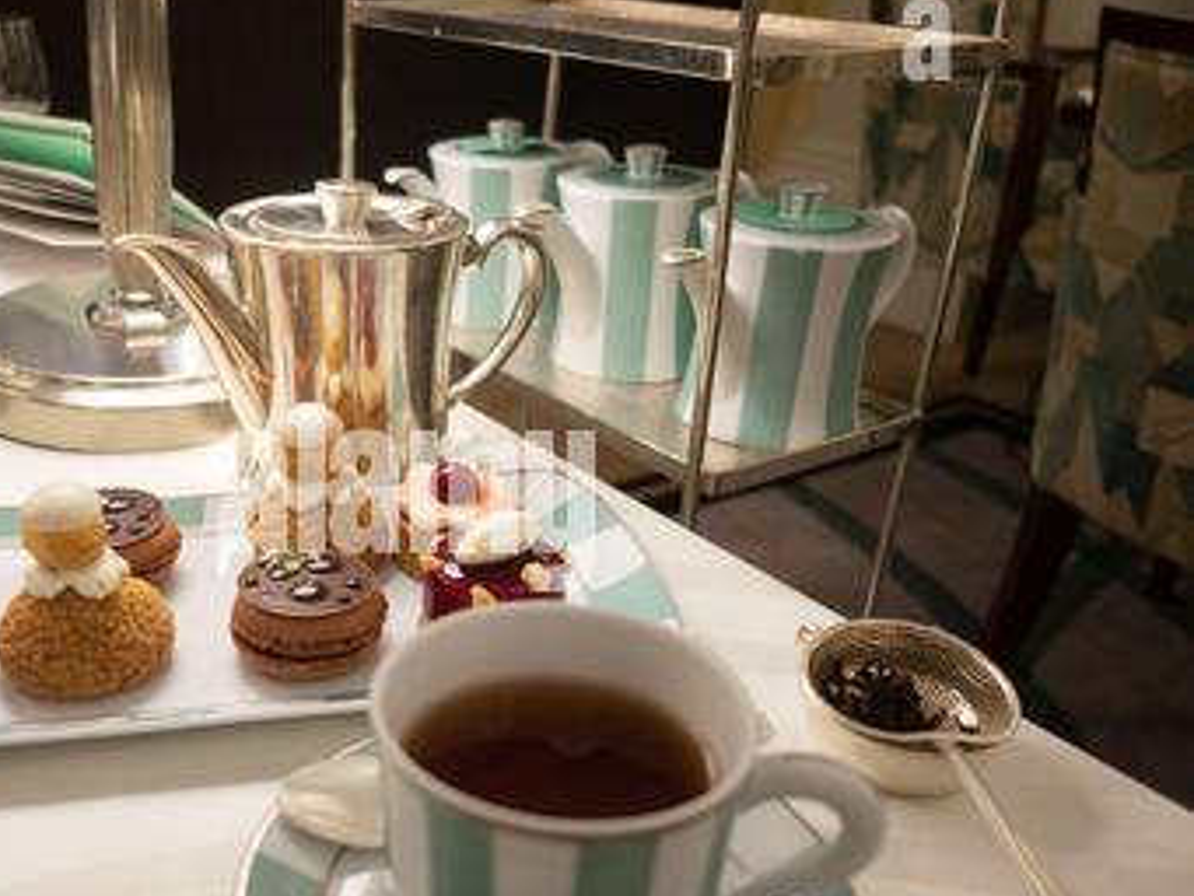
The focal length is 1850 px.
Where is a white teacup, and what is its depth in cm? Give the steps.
Position in the image: (572, 873)
Edge pixels: (390, 859), (877, 796)
Span in pixels = √((877 − 390)² + (859 − 796)²) = 491 px
True span ≈ 11.4 cm
Distance = focal length × true span / span in pixels = 1850 × 11.4 / 491 = 43.0 cm
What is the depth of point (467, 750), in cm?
46.3
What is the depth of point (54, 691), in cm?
53.5
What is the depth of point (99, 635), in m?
0.54
